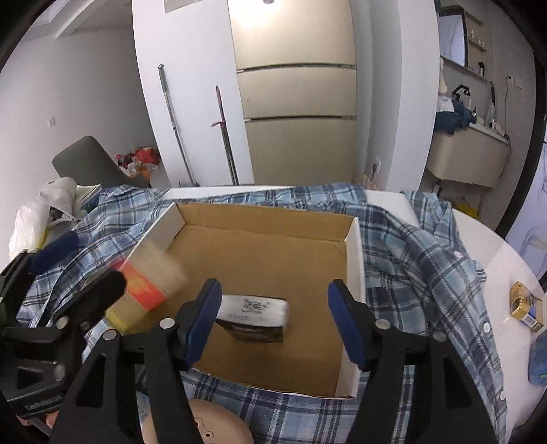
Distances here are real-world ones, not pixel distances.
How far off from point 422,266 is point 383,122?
1.223 m

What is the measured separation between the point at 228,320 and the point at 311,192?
0.873ft

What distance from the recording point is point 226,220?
0.270 m

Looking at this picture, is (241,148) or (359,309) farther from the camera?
(241,148)

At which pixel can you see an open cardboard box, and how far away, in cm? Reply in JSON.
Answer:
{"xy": [259, 249], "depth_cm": 25.1}

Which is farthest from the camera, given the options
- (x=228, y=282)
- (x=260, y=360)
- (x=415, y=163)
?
(x=415, y=163)

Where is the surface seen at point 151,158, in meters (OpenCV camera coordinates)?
(-1.630, -0.942, 2.388)

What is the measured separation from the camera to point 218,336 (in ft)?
0.573

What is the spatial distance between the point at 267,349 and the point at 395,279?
0.152 metres

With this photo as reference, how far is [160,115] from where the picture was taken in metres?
1.327

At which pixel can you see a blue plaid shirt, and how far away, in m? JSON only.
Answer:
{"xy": [410, 246], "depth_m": 0.193}

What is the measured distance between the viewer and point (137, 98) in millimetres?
2265

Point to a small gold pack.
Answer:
(525, 305)

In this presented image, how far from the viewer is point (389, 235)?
22.6cm

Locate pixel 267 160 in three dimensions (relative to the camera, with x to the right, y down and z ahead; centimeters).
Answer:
(-2.7, -34.2, 102.3)

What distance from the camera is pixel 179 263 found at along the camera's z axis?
242 mm

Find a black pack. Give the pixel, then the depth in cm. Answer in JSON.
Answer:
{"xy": [254, 317], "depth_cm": 12.5}

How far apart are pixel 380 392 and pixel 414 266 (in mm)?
188

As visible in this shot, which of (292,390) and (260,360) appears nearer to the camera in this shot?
(292,390)

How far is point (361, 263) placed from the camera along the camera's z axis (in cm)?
17.5

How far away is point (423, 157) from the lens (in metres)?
0.936
